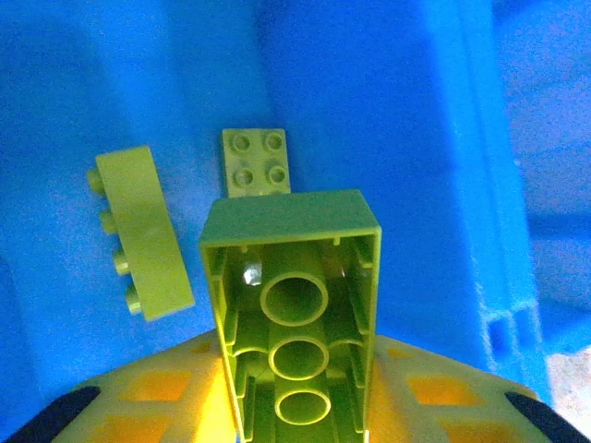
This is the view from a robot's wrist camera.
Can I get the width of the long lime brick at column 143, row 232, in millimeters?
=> It's about 19 mm across.
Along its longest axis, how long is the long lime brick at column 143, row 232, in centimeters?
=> That's around 6.5 cm.
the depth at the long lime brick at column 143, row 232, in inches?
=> About 5.3 in from the camera.
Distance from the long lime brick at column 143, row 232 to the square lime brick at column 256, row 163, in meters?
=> That's roughly 0.063 m.
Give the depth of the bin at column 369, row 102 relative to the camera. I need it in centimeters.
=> The bin at column 369, row 102 sits about 11.7 cm away.
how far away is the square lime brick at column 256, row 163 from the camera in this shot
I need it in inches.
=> 6.8 in from the camera.
